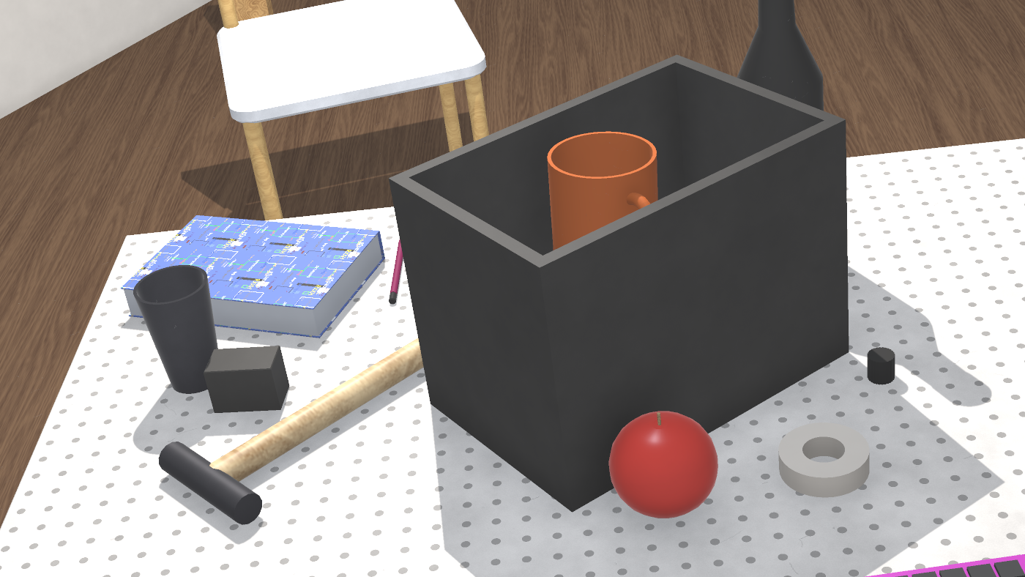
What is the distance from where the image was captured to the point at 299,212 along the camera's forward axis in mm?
3237

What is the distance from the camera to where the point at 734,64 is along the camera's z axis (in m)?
3.595

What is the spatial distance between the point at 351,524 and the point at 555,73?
2.562 meters

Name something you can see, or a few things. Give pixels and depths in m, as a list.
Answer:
- box (247, 379): 1.351 m

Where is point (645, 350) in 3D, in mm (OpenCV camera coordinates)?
(100, 47, 1182)

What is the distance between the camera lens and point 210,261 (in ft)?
5.057

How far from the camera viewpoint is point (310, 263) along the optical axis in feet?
4.964

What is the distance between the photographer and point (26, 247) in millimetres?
3254

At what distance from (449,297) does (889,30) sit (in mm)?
2666

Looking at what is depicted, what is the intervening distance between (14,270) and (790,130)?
2279 millimetres

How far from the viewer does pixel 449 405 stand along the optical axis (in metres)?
1.312

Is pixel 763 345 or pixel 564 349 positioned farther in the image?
pixel 763 345

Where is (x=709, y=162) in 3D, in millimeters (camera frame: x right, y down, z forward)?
(172, -110, 1371)

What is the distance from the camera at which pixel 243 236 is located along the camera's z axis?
1.578 m

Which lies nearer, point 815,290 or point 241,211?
point 815,290

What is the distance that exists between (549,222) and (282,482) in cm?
31.2

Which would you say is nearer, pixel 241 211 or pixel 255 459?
pixel 255 459

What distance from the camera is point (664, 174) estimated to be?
139.5 cm
